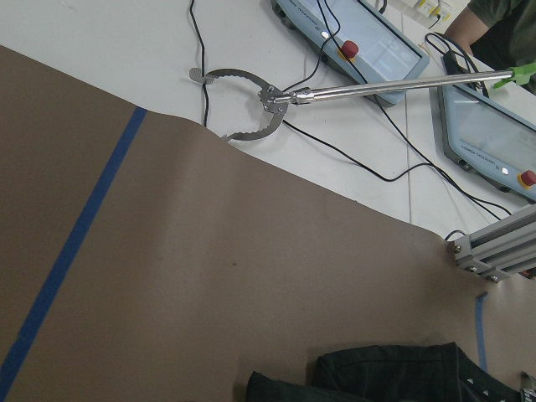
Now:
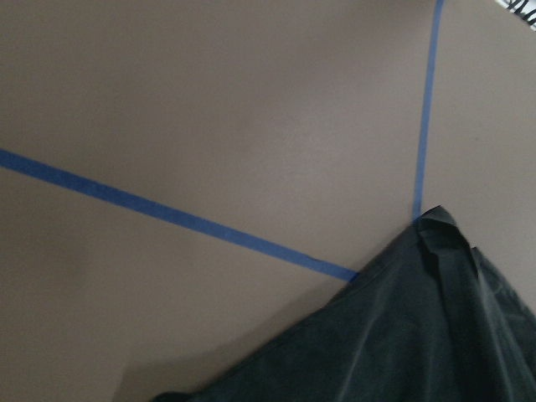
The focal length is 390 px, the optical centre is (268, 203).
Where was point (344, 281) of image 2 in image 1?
out of view
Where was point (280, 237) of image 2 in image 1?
out of view
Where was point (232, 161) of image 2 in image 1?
out of view
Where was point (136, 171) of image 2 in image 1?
out of view
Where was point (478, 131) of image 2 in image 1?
out of view
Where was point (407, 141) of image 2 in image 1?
out of view
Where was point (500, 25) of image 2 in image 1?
[533, 311]
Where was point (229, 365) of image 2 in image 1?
out of view
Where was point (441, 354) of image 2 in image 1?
out of view
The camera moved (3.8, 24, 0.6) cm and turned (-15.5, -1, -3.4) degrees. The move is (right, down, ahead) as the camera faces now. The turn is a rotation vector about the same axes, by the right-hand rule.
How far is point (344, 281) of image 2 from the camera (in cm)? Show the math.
Match in image 1: out of view, so can't triangulate
Depth by eye ≈ 30.4 cm
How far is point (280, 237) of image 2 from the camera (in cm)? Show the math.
Match in image 1: out of view, so can't triangulate
Depth by eye ≈ 28.9 cm
